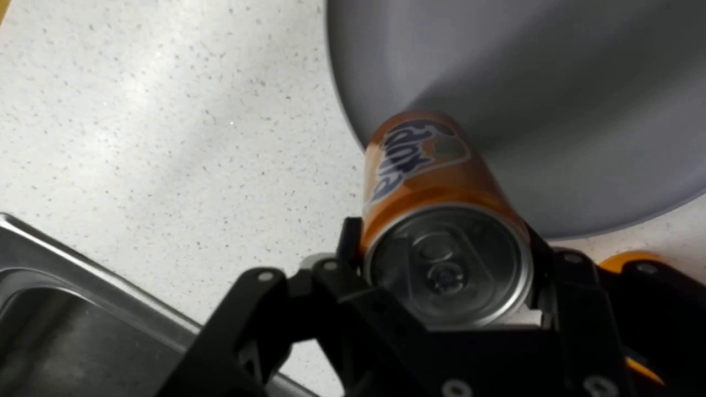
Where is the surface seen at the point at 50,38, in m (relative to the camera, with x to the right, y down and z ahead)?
(-0.178, -0.090, 0.234)

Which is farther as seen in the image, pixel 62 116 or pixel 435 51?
pixel 62 116

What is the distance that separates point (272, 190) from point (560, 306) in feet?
0.704

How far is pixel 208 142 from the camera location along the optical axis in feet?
0.856

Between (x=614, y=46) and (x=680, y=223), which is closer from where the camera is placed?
(x=614, y=46)

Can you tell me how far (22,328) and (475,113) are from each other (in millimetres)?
594

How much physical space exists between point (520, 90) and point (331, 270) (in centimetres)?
17.2

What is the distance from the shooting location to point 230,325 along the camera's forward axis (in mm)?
95

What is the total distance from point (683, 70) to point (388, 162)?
0.183 m

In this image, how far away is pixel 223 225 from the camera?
11.53 inches

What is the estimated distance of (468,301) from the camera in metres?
0.142

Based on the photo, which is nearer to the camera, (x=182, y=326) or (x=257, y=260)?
(x=257, y=260)

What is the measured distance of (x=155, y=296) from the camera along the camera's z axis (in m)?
0.336

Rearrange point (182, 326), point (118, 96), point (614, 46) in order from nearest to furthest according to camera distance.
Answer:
1. point (614, 46)
2. point (118, 96)
3. point (182, 326)

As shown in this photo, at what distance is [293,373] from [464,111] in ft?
0.920

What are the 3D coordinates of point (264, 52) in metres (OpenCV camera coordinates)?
(-0.053, -0.081, 0.231)

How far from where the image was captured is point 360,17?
212 mm

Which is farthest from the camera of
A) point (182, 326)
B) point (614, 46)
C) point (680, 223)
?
point (182, 326)

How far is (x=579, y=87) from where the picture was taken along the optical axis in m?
0.228

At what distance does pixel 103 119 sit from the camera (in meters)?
0.257

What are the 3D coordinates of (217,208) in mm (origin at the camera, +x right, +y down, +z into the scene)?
(-99, 10, 286)

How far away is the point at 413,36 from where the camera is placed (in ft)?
0.722

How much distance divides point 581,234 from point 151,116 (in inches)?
11.25
